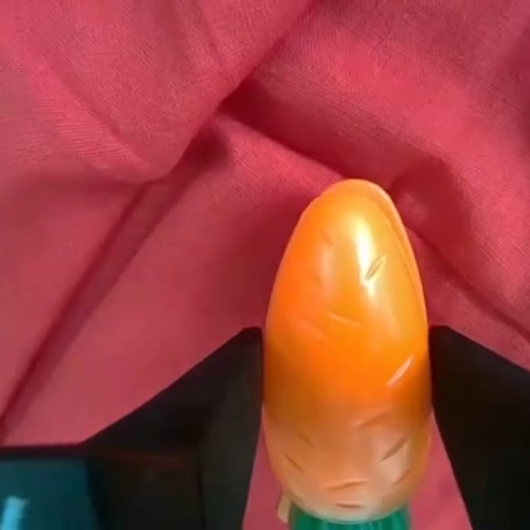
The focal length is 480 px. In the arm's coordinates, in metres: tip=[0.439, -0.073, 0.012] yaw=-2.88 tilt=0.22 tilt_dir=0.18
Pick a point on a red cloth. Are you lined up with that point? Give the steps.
Red cloth: at (86, 149)
Where the gripper would land: (352, 346)
Error right in the image ≈ -0.052 m
Error up in the image ≈ 0.044 m
Image right, in the arm's axes = (cos(yaw), sin(yaw)) = (cos(-2.88), sin(-2.88)) = (-0.966, -0.259)
Image up, in the arm's axes = (-sin(yaw), cos(yaw)) = (0.259, -0.966)
Move = error right · image right + error up · image up = -0.052 · (-0.966, -0.259) + 0.044 · (0.259, -0.966) = (0.062, -0.029) m
New position = tip + move = (0.439, -0.073) + (0.062, -0.029) = (0.501, -0.102) m
Length of the move = √(0.062² + (-0.029)²) = 0.068 m
Lined up (within 0.02 m)? 0.068 ≥ 0.02, so no
